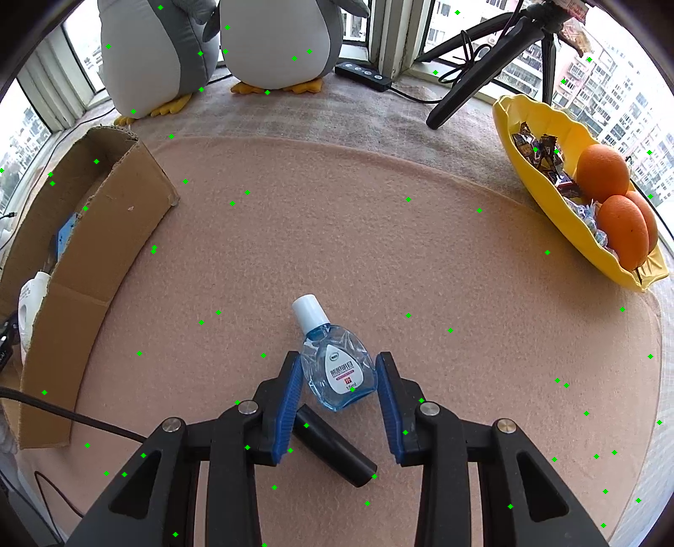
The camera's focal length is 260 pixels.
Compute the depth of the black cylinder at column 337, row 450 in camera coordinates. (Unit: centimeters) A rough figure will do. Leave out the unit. 11
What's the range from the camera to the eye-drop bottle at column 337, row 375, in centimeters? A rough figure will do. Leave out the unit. 11
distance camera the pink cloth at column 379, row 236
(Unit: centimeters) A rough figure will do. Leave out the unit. 16
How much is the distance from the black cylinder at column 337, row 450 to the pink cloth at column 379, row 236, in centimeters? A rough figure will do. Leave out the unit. 12
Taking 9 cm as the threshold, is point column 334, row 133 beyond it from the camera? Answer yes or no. Yes
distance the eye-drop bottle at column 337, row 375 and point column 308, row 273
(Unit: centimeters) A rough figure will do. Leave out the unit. 6
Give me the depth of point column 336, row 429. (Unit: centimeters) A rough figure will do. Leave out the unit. 12
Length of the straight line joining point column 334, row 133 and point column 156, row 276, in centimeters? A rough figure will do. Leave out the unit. 18
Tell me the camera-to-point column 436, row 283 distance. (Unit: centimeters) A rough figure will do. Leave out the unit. 15
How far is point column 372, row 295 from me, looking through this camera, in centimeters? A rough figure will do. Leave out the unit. 15
